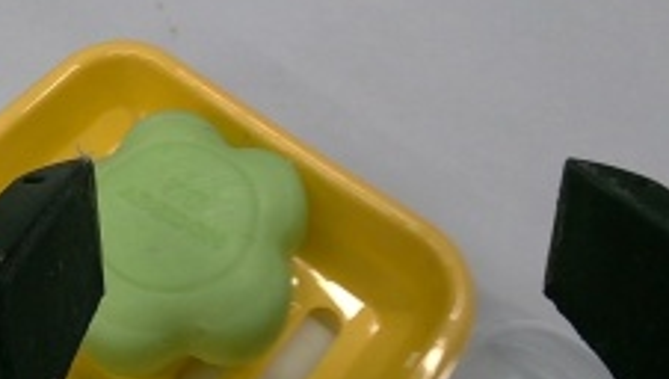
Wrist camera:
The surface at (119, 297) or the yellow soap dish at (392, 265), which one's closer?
the surface at (119, 297)
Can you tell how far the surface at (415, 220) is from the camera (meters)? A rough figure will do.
0.16 m
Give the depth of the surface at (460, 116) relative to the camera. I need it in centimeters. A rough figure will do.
22 cm
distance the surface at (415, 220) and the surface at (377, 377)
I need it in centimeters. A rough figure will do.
4 cm
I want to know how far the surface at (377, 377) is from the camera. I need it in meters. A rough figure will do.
0.16 m
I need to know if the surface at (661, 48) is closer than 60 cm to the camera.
yes
